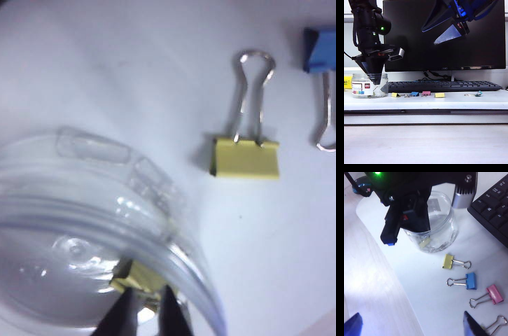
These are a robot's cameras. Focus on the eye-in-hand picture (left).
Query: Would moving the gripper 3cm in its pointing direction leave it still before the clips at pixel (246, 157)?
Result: yes
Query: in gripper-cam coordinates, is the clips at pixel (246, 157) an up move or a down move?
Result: up
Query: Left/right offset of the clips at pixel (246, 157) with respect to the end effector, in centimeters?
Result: right 3.4cm
